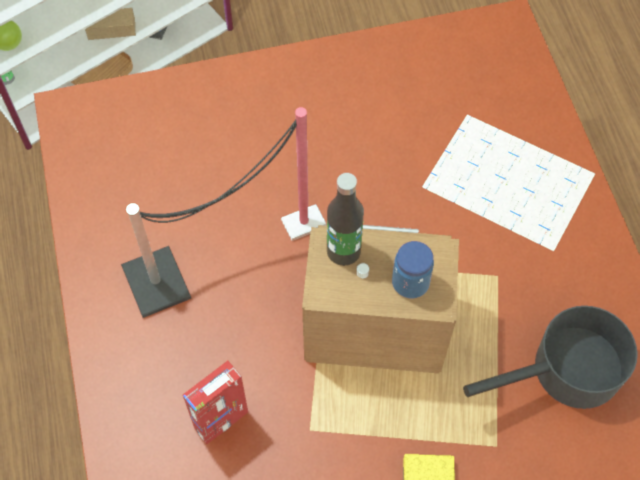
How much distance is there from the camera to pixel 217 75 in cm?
226.0

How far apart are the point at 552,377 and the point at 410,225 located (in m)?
0.43

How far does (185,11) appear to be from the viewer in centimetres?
295.7

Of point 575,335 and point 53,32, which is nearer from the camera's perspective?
point 575,335

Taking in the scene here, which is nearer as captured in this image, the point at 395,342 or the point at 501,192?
the point at 395,342

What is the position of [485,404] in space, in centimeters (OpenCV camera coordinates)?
(30.8, 30.6, 190.2)

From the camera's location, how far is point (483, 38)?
7.576ft

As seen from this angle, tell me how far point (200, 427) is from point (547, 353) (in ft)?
2.20

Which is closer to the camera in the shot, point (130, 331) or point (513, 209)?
point (130, 331)

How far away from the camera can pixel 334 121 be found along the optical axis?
220.2 centimetres

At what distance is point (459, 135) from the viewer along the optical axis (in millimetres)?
2185

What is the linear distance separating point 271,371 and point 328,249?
31.4 cm

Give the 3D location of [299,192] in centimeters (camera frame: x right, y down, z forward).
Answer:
(-3.9, -9.1, 195.8)

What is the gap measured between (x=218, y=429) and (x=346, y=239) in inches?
17.47

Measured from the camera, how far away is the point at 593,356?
1.94 metres

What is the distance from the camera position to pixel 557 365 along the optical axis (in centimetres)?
193.4

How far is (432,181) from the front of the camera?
6.991 feet
